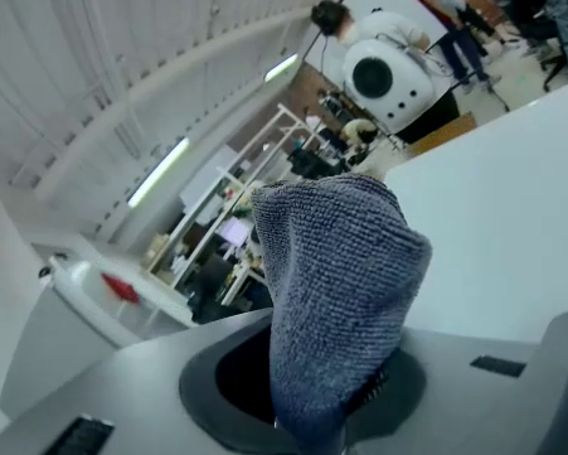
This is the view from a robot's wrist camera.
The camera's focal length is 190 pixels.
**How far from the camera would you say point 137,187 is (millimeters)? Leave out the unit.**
2143

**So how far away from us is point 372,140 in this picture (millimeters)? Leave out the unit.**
3247

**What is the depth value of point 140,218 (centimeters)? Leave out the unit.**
283.7

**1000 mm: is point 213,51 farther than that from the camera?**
Yes.

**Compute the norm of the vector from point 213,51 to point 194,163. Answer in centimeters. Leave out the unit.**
202.5

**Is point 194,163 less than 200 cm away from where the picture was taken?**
No.

